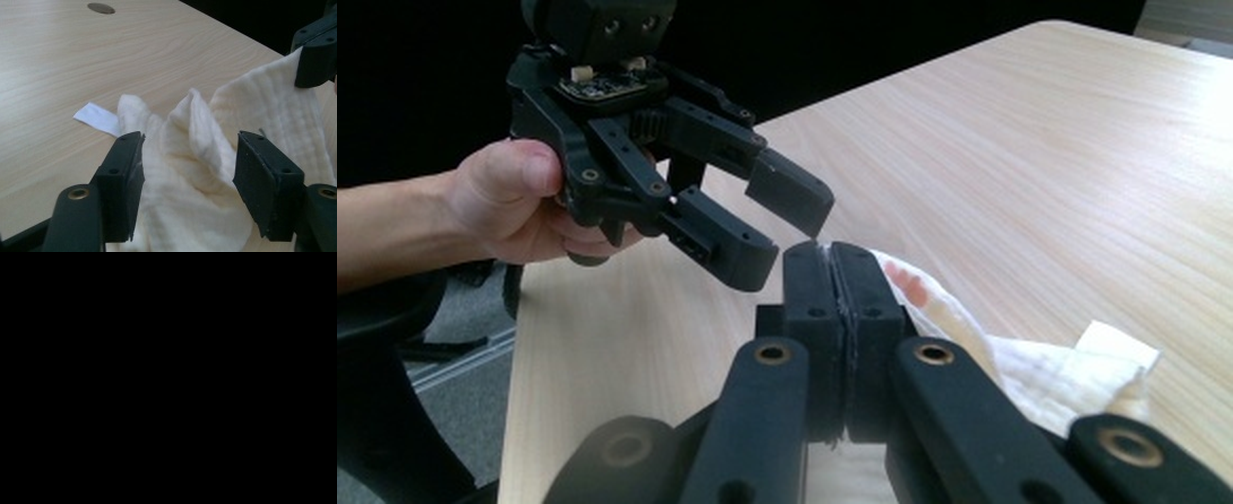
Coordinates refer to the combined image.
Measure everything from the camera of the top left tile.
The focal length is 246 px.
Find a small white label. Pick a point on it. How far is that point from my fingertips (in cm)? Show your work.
Where the fingertips would meet: at (187, 151), depth ≈ 11.4 cm
Small white label: at (97, 119), depth ≈ 24.3 cm
Ahead = object depth - fingertip depth = 24.3 - 11.4 = 12.9 cm
Right of the fingertips ≈ -7.7 cm
Down from the fingertips ≈ -2.4 cm
Distance = sqrt(ahead^2 + right^2 + down^2) = sqrt(12.9^2 + (-7.7)^2 + (-2.4)^2) = 15.2 cm
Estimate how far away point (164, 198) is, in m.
0.18
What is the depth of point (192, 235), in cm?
17.1
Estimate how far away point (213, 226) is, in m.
0.18
